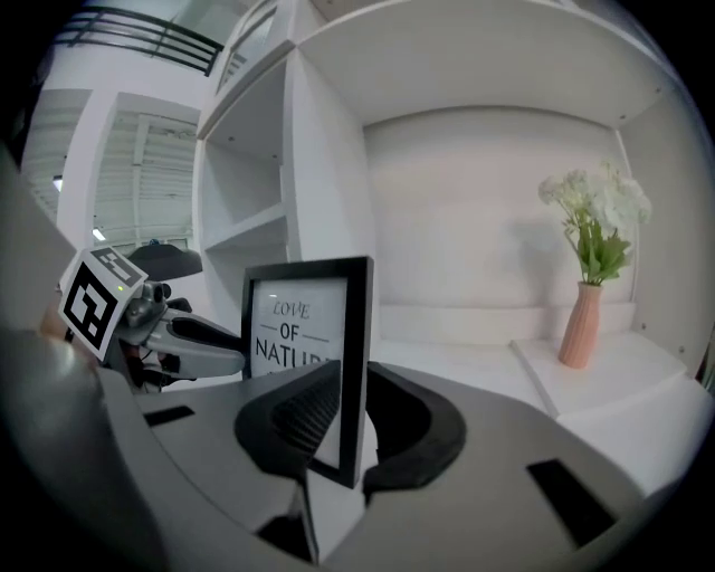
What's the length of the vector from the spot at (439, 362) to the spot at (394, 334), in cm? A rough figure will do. 12
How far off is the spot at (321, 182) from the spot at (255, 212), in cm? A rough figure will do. 29
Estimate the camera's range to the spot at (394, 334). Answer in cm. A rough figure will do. 37
